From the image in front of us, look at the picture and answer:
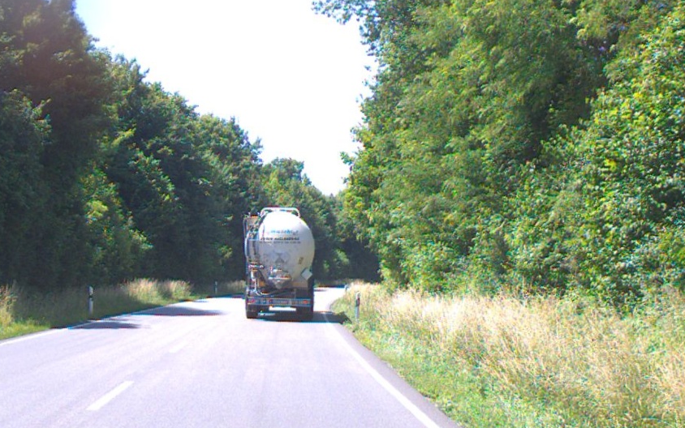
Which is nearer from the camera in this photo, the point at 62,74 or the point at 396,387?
the point at 396,387

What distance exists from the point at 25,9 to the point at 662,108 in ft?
122

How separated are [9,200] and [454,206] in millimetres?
17621

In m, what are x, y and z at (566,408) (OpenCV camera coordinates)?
(2.16, 1.78, 12.63)

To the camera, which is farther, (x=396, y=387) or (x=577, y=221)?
(x=577, y=221)

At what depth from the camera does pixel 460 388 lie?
17.2 metres

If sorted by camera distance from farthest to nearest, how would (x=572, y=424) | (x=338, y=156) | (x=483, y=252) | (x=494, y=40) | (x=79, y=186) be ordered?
(x=338, y=156) → (x=79, y=186) → (x=483, y=252) → (x=494, y=40) → (x=572, y=424)

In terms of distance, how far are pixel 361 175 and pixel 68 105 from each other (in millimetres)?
17476

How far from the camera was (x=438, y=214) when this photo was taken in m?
43.8

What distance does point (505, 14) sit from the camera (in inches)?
1095

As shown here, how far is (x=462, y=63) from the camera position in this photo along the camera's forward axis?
33.4 m

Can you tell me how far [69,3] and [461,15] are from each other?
26283 millimetres

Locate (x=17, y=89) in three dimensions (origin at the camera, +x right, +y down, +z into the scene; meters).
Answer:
(-13.00, -4.75, 52.21)

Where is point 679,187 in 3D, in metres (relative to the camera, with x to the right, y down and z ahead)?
(5.01, -0.36, 19.77)

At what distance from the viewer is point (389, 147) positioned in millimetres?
58150

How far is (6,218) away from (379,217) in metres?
18.5

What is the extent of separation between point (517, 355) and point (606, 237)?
6187mm

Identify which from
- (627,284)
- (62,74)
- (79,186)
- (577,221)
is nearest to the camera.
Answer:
(627,284)

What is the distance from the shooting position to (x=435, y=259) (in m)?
45.6

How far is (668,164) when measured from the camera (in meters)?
20.2

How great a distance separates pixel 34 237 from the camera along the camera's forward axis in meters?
52.6

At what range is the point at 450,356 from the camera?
2076cm
